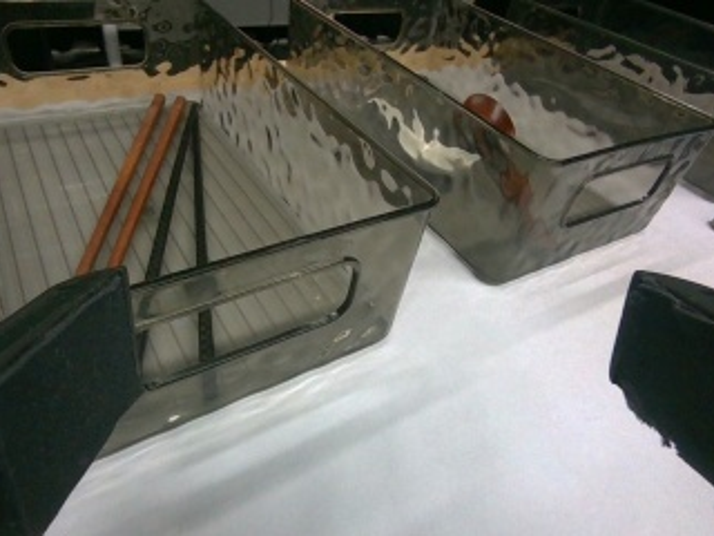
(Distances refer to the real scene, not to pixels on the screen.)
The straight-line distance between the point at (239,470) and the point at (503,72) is thirty-six centimetres.
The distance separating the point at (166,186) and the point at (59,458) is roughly twenty-four centimetres.
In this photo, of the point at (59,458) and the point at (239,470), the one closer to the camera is the point at (59,458).
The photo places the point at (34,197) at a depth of twenty-six centimetres.
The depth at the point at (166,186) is twenty-eight centimetres.
